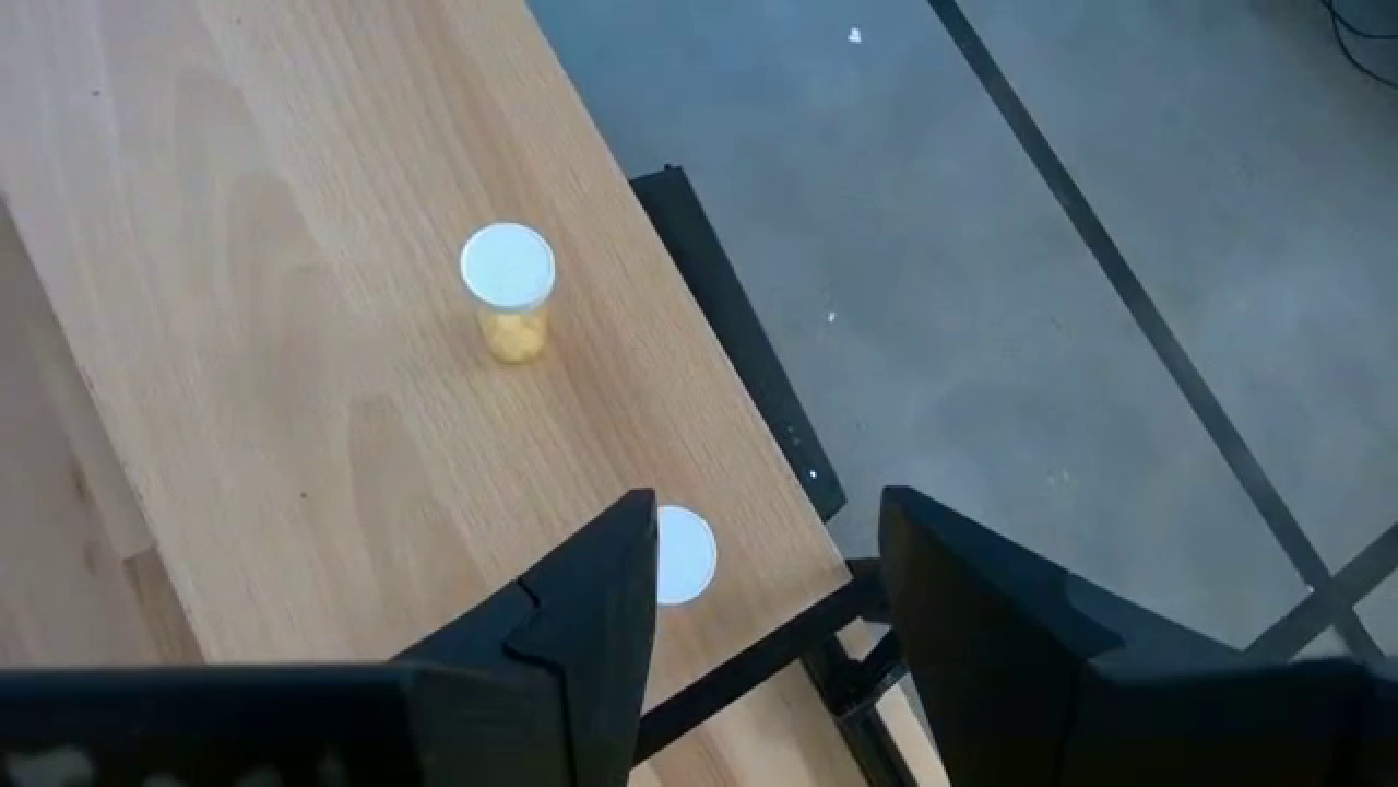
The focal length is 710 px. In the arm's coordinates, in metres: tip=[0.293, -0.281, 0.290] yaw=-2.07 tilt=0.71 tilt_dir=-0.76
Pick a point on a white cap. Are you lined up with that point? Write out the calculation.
White cap: at (507, 254)
Where the gripper would land if lowered vertically: (679, 562)
Offset right in the image ≈ -0.053 m
Offset up in the image ≈ 0.086 m
Image right, in the arm's axes = (cos(yaw), sin(yaw)) = (cos(-2.07), sin(-2.07)) = (-0.479, -0.878)
Image up, in the arm's axes = (-sin(yaw), cos(yaw)) = (0.878, -0.479)
Move = offset right × image right + offset up × image up = -0.053 × (-0.479, -0.878) + 0.086 × (0.878, -0.479) = (0.101, 0.005) m
New position = tip + move = (0.293, -0.281) + (0.101, 0.005) = (0.394, -0.276) m
Distance to move = √(0.101² + 0.005²) = 0.101 m
Lined up (within 0.02 m)? 0.101 ≥ 0.02, so no
